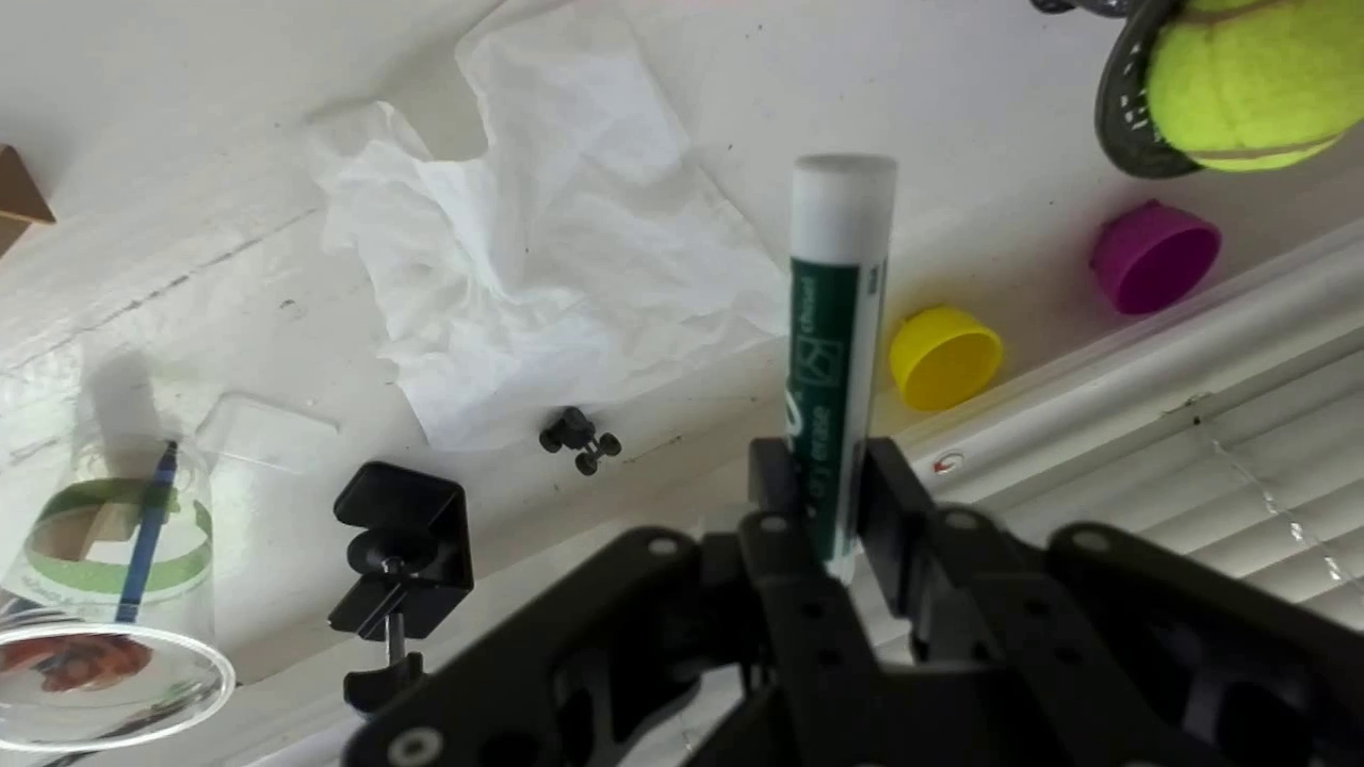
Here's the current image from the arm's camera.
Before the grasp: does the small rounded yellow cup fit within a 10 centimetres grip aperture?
yes
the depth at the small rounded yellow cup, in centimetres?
43.6 centimetres
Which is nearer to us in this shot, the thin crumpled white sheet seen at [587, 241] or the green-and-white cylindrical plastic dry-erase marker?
the green-and-white cylindrical plastic dry-erase marker
